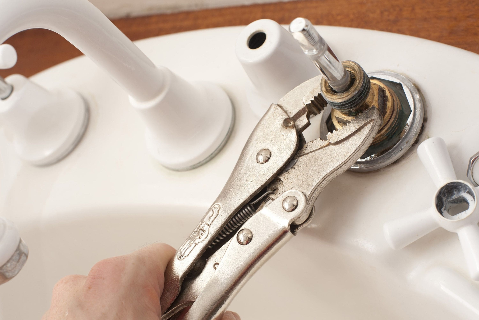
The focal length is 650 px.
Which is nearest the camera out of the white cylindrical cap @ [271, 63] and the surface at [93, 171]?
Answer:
white cylindrical cap @ [271, 63]
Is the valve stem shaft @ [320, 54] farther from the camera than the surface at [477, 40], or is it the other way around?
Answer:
surface at [477, 40]
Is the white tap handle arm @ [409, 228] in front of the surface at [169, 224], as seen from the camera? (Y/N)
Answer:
Y
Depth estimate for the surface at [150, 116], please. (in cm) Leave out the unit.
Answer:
36.7
